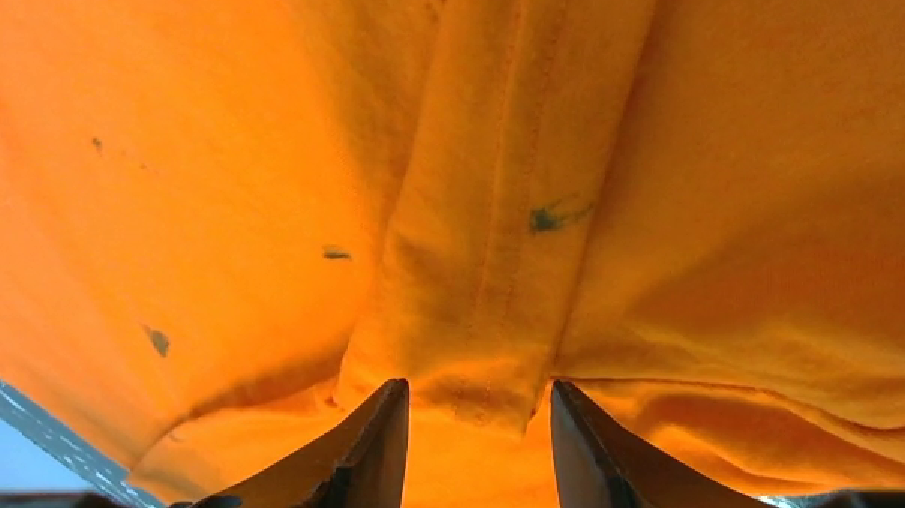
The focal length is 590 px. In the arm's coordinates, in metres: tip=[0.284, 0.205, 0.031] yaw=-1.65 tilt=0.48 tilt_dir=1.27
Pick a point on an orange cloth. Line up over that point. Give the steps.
Orange cloth: at (657, 179)
Going straight down, the gripper lands at: (487, 382)
Error right in the image: about 0.030 m
Error up in the image: about 0.063 m
Image right, in the arm's axes = (cos(yaw), sin(yaw)) = (cos(-1.65), sin(-1.65)) = (-0.079, -0.997)
Image up, in the arm's axes = (-sin(yaw), cos(yaw)) = (0.997, -0.079)
Move = error right * image right + error up * image up = 0.030 * (-0.079, -0.997) + 0.063 * (0.997, -0.079) = (0.060, -0.035) m
Goal = tip + move = (0.284, 0.205) + (0.060, -0.035) = (0.344, 0.170) m
Length of the move = sqrt(0.060^2 + (-0.035)^2) = 0.069 m
Lined up before moving (within 0.02 m)? 0.069 >= 0.02, so no
